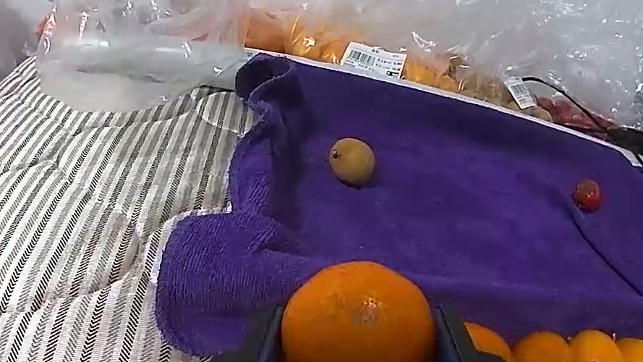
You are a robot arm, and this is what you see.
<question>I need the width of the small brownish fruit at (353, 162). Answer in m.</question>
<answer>around 0.028 meters</answer>
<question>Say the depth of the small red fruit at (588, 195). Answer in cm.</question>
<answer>around 32.0 centimeters</answer>
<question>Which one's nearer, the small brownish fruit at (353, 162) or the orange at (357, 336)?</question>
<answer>the orange</answer>
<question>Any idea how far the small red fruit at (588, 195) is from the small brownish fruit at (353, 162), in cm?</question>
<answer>around 19.7 centimeters</answer>
